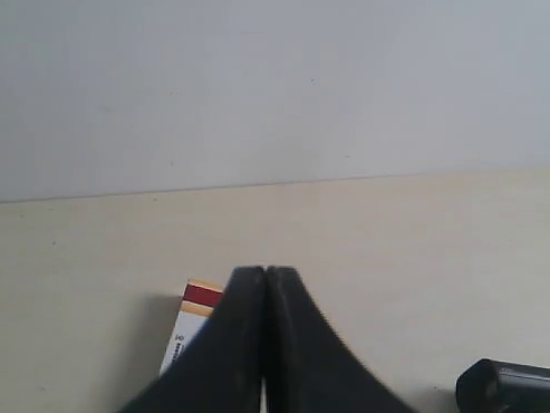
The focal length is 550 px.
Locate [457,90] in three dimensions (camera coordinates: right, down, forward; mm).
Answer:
(246, -156, 737)

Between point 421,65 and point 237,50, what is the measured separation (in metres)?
0.249

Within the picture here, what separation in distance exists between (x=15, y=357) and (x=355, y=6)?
1.564ft

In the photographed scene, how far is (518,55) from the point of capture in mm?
727

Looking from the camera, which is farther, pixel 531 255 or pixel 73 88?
pixel 531 255

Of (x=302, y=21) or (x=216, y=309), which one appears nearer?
(x=216, y=309)

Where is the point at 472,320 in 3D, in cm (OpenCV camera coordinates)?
(22.6, 13.0, 65.3)

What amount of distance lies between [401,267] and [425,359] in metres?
0.126

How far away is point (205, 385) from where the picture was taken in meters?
0.075

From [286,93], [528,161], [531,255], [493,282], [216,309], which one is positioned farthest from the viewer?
[528,161]

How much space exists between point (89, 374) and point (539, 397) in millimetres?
403

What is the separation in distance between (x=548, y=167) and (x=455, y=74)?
0.353m

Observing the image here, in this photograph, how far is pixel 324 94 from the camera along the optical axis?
65.8cm

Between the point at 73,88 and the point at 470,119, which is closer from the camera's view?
the point at 73,88

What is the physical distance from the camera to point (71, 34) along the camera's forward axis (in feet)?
1.626

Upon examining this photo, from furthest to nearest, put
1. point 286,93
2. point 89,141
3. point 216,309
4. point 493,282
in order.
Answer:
1. point 493,282
2. point 286,93
3. point 89,141
4. point 216,309

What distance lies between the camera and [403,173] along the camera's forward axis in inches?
32.55

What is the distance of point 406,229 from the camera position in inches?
29.37

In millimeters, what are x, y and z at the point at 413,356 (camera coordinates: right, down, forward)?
(144, 156, 596)

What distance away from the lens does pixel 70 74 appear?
1.722 feet

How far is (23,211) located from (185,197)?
7.31 inches

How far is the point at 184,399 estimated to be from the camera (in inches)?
2.80

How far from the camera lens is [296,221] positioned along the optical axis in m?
0.706
